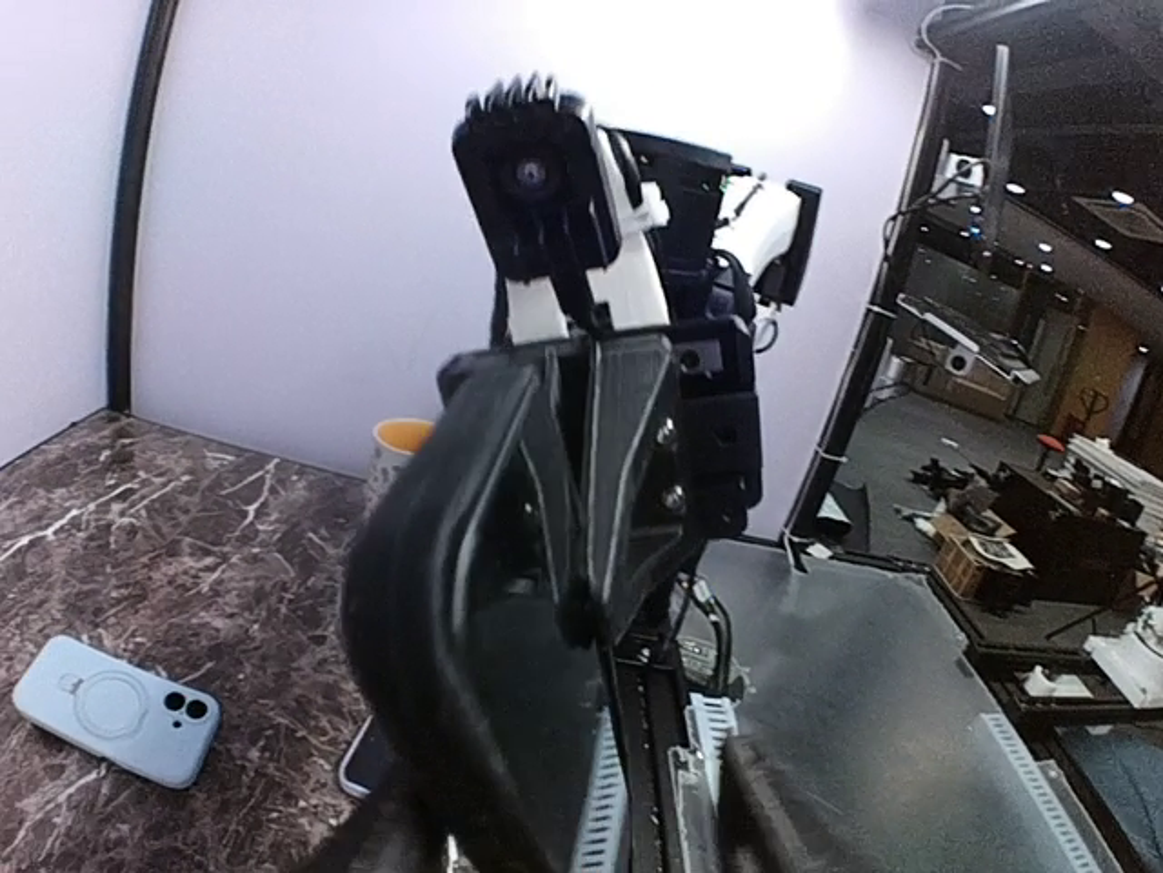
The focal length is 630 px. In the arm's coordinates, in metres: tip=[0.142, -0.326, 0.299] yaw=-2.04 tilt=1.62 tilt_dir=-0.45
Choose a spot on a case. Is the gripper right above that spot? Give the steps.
Case: pixel (113, 708)
Spot straight below the gripper: (581, 769)
Offset right in the picture ≈ -0.259 m
Offset up in the picture ≈ 0.163 m
Picture right, in the arm's axes = (cos(yaw), sin(yaw)) = (cos(-2.04), sin(-2.04)) = (-0.452, -0.892)
Picture up, in the arm's axes = (-sin(yaw), cos(yaw)) = (0.892, -0.452)
Move = offset right × picture right + offset up × picture up = -0.259 × (-0.452, -0.892) + 0.163 × (0.892, -0.452) = (0.262, 0.157) m
Target = tip + move = (0.142, -0.326) + (0.262, 0.157) = (0.404, -0.169) m
Distance to move = √(0.262² + 0.157²) = 0.305 m
Lined up (within 0.02 m)? 0.305 ≥ 0.02, so no
